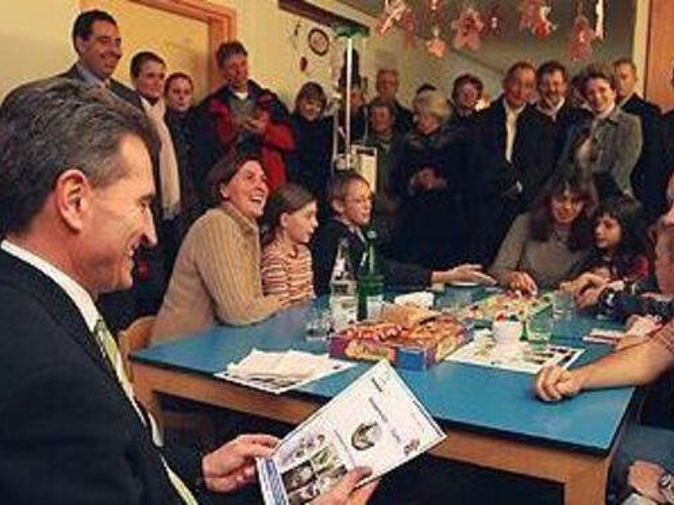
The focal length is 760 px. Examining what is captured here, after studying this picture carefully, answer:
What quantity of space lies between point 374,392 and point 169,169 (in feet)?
7.87

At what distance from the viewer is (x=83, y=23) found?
3.07 m

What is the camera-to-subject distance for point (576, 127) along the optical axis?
3830 mm

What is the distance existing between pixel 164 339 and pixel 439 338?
88 cm

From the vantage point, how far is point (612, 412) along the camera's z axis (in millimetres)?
1575

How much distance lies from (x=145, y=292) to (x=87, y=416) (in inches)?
98.2

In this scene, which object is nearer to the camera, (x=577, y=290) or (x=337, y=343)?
(x=337, y=343)

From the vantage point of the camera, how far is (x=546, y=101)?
4096mm

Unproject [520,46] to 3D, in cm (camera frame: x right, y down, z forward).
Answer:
(229, -257, 955)

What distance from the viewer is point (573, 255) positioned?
3.11 metres

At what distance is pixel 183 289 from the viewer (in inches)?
93.9

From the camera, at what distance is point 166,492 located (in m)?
0.94

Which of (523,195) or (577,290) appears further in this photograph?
(523,195)

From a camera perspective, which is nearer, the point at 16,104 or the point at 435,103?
the point at 16,104

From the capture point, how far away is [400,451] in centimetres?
121

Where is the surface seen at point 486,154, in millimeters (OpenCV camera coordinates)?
(773, -505, 3952)

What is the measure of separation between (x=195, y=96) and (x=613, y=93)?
235 cm

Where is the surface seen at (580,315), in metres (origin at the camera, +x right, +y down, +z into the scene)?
(0.83, 0.21, 2.63)

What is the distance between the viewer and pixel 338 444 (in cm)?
122

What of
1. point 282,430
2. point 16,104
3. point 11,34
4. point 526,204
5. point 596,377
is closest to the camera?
point 16,104

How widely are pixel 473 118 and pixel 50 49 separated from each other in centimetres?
221

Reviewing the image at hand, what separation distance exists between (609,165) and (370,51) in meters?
3.71

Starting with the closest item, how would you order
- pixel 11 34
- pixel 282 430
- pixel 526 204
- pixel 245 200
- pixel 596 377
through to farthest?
pixel 596 377 < pixel 282 430 < pixel 245 200 < pixel 11 34 < pixel 526 204
